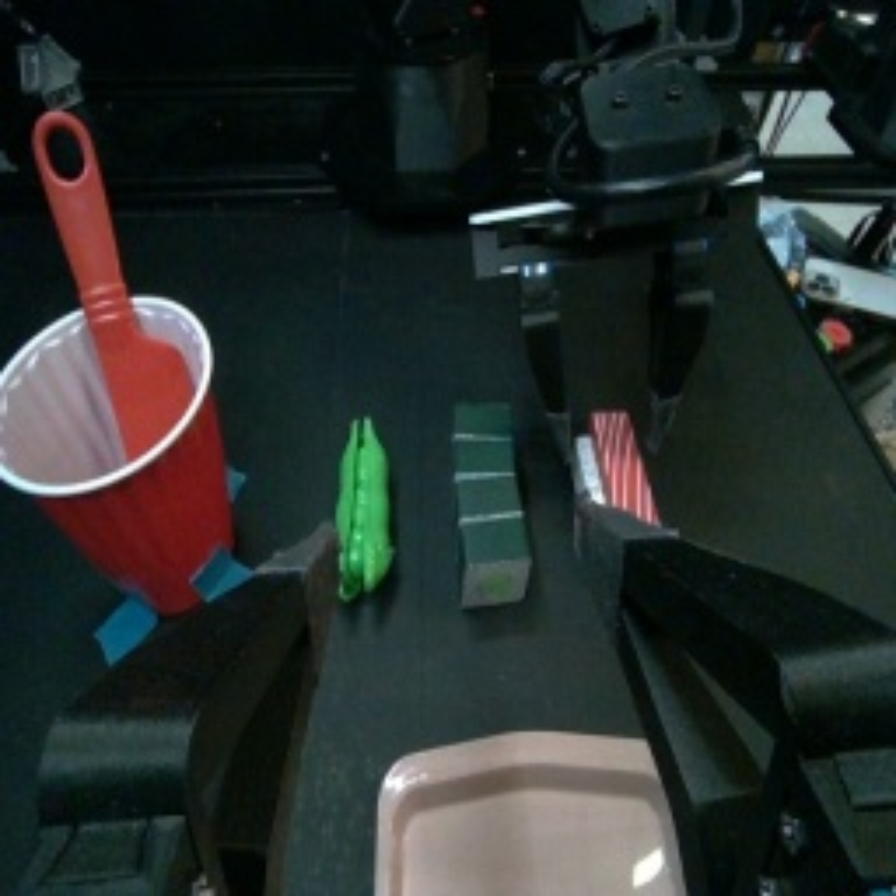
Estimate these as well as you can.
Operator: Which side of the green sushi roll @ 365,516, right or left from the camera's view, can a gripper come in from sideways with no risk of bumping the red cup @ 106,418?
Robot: right
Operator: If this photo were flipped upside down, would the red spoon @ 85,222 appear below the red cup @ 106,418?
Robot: yes
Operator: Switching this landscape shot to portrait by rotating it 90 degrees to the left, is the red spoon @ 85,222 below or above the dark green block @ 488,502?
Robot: below
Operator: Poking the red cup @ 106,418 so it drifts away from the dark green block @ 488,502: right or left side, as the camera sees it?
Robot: right
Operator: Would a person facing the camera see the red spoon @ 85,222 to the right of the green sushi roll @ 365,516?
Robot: yes
